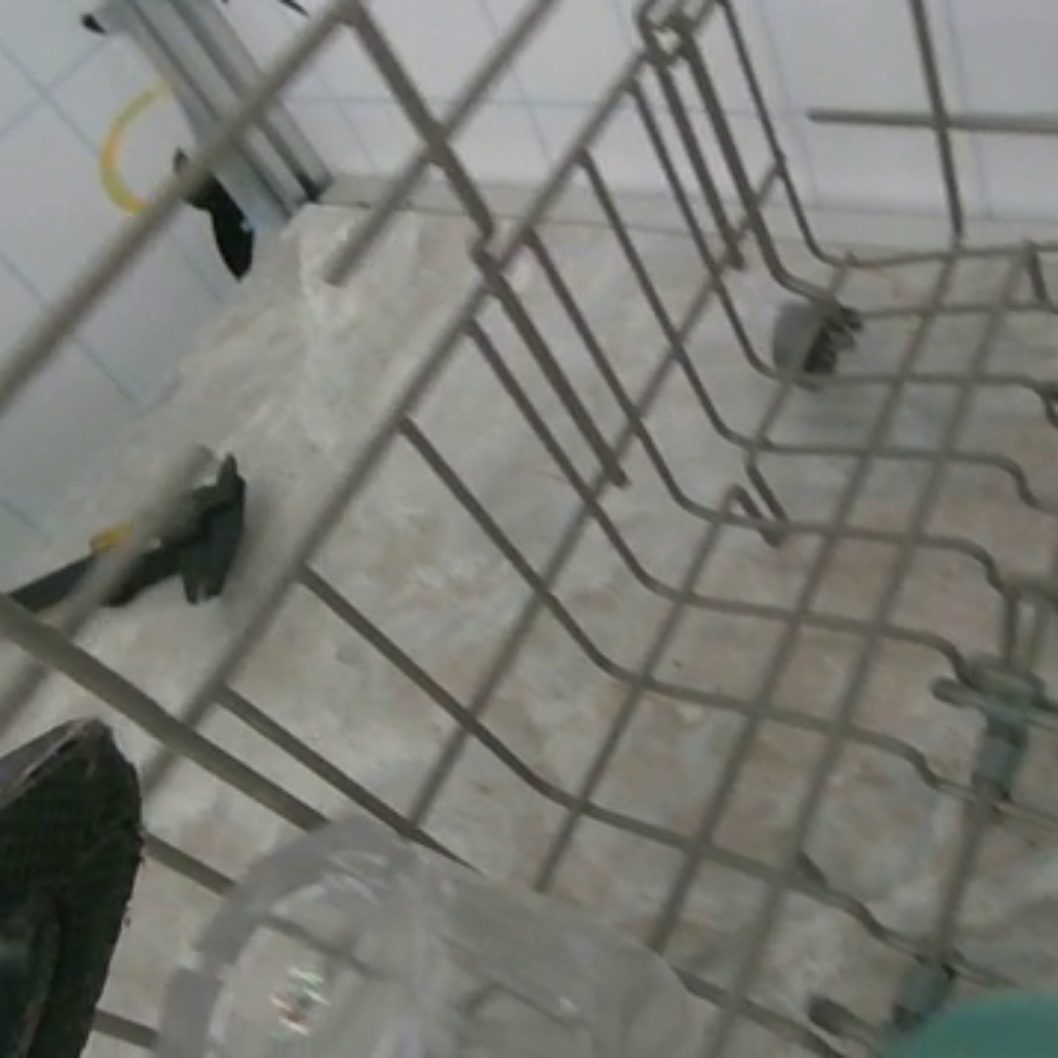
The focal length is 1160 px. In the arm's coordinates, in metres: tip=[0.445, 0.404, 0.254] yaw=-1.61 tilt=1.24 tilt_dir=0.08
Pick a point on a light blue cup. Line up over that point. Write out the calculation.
Light blue cup: at (1020, 1026)
Spot straight below the gripper: below the image
Gap right in the image ~ 0.009 m
Gap up in the image ~ 0.020 m
Image right, in the arm's axes = (cos(yaw), sin(yaw)) = (cos(-1.61), sin(-1.61)) = (-0.039, -0.999)
Image up, in the arm's axes = (-sin(yaw), cos(yaw)) = (0.999, -0.039)
Move = gap right * image right + gap up * image up = 0.009 * (-0.039, -0.999) + 0.020 * (0.999, -0.039) = (0.020, -0.010) m
Target = tip + move = (0.445, 0.404) + (0.020, -0.010) = (0.465, 0.394) m
Length of the move = sqrt(0.020**2 + (-0.010)**2) = 0.022 m
Lined up already (within 0.02 m)? 0.022 >= 0.02, so no
